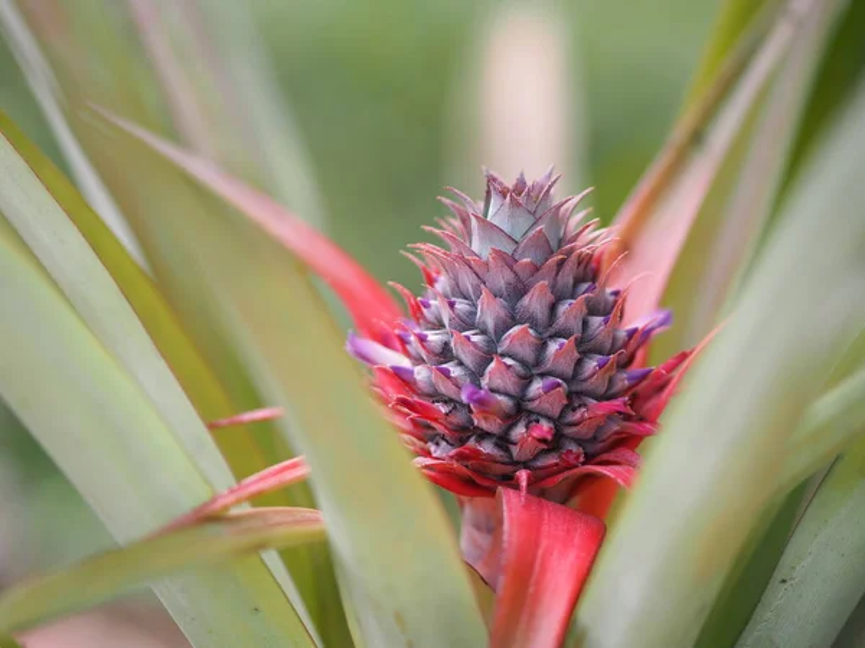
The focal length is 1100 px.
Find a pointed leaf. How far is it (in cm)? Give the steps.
Pixel: (287, 234)
Edges: (100, 110), (397, 317)
Span in the image = sqrt((397 - 100)^2 + (317 - 110)^2) = 362 px
Actual span ≈ 9.5 cm
Distance = focal length * actual span / span in the image = 1100 * 9.5 / 362 = 28.9 cm
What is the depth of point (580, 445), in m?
0.25
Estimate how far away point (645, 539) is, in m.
0.20
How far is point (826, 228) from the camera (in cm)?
18.3
